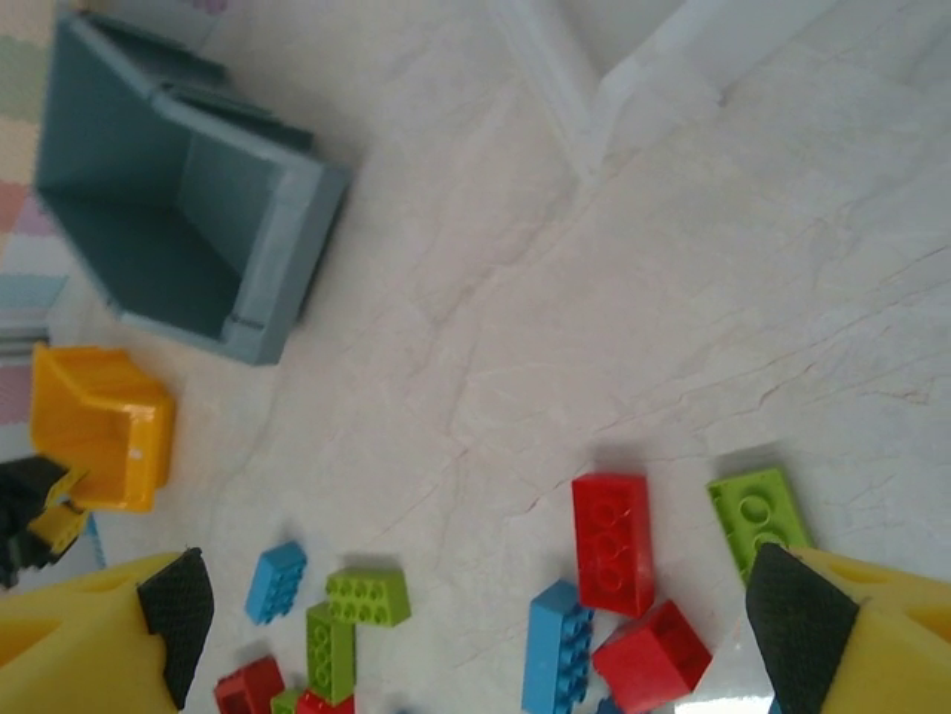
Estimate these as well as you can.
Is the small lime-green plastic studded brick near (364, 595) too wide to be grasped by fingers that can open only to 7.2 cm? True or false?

false

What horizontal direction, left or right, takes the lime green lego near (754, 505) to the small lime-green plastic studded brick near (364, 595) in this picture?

left

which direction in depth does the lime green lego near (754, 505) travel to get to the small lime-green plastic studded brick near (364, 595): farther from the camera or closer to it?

farther

